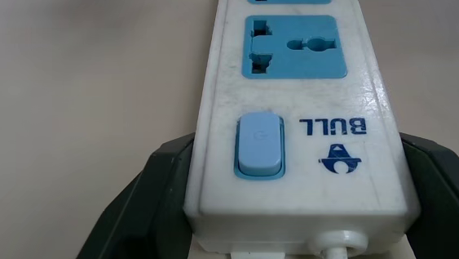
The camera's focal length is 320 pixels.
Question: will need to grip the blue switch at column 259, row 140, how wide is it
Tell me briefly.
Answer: About 1.1 centimetres.

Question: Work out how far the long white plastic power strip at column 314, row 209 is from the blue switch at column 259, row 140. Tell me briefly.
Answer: roughly 2.1 centimetres

